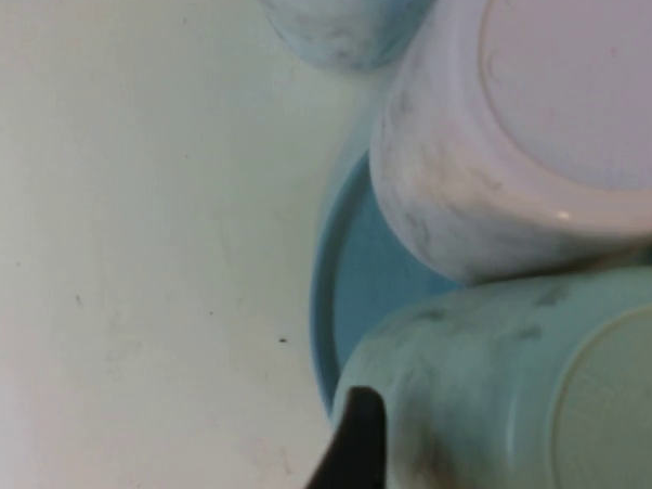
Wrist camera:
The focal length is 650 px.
Please compute the straight-line distance between the point at (x=592, y=343) and the point at (x=307, y=434). [mm]
Answer:
170 millimetres
Tell me the depth offset from the point at (x=526, y=92) to the point at (x=307, y=434). [mm]
Answer:
141 millimetres
Quick one: depth of the point at (x=311, y=176)? [mm]
Answer:
257 millimetres
How far apart are the point at (x=65, y=8) and the point at (x=100, y=220) in real space, point to point? [mm]
Answer:
87 millimetres
